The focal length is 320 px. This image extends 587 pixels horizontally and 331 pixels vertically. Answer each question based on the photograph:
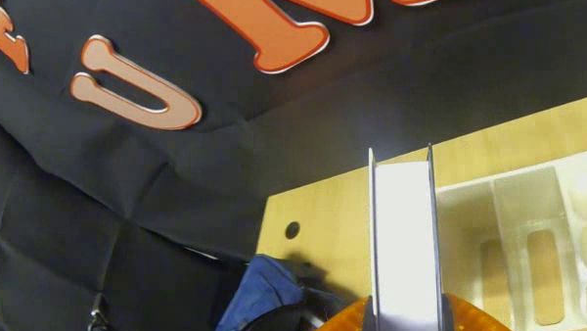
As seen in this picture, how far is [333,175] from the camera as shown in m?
0.774

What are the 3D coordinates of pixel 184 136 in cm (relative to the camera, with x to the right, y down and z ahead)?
(-23.8, -6.6, 64.0)

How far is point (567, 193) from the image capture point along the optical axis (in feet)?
0.784

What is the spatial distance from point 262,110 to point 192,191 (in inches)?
18.60

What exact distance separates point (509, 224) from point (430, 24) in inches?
13.76

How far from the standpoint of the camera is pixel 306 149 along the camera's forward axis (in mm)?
650

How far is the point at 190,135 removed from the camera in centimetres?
63.6

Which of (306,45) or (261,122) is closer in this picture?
(306,45)

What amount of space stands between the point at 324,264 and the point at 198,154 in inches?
15.71

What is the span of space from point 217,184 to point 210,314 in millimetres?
637

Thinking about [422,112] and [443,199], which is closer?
[443,199]

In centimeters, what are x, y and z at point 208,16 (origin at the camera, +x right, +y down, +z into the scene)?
(-11.9, -20.0, 33.7)

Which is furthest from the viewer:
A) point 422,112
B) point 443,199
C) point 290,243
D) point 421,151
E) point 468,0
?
point 290,243

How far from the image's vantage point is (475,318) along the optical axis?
0.098 metres

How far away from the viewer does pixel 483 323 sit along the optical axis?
0.303 ft

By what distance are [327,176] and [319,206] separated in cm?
8.6

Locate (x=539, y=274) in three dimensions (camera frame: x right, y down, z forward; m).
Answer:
(0.351, 0.195, 0.333)

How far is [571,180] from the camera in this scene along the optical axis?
0.784 feet

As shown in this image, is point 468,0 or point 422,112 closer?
point 468,0

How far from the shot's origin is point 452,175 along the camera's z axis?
1.798 ft

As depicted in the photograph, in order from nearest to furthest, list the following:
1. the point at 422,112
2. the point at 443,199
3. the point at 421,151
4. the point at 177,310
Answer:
the point at 443,199
the point at 422,112
the point at 421,151
the point at 177,310

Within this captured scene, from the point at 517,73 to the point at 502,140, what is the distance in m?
0.182

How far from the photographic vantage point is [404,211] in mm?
140
